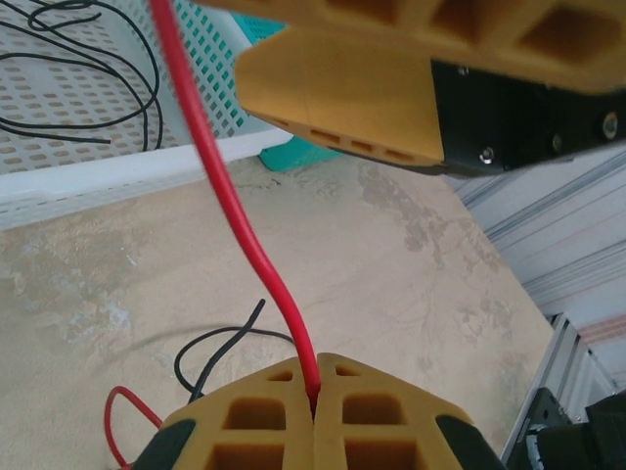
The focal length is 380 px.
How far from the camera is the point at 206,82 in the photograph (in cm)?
35.0

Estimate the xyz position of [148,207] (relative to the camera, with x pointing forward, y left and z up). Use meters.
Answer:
(0.319, 0.135, 0.021)

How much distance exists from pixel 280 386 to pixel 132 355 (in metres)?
0.22

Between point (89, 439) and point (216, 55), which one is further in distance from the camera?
point (216, 55)

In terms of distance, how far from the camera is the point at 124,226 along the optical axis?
0.30 metres

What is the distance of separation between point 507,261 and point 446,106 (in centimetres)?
68.0

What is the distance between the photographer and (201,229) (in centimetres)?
33.7

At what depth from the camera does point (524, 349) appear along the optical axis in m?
0.54

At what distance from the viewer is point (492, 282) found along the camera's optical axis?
1.911 feet

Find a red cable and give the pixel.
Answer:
(245,225)

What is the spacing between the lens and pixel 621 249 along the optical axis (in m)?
0.59

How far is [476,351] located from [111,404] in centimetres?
41.1

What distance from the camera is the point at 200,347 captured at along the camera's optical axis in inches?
11.21

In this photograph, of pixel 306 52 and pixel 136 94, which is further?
pixel 136 94

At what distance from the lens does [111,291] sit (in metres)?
0.27

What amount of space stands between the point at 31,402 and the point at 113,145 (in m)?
0.20

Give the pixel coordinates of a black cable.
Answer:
(223, 351)

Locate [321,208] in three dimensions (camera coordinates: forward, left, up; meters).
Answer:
(0.443, -0.014, 0.028)

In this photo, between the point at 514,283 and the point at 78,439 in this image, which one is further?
the point at 514,283
